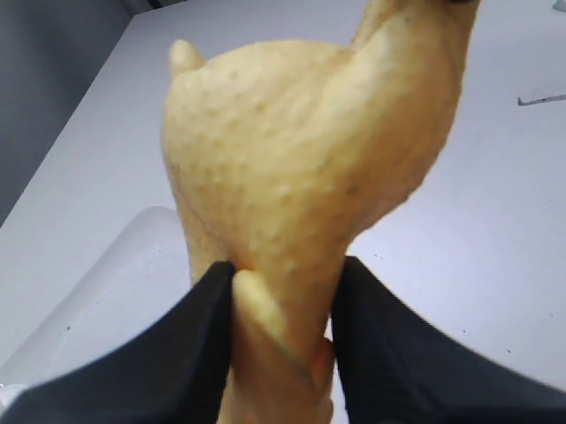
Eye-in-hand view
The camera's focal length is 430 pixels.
1. Give the up/down error between the gripper's forward axis and the yellow rubber chicken seen at (x=301, y=177), measured in the wrist camera view.
Options: 4.6 cm down | 4.6 cm up
4.6 cm up
2. What lateral correction lines the TCP up with the yellow rubber chicken seen at (x=301, y=177)?
0.2 cm to the right
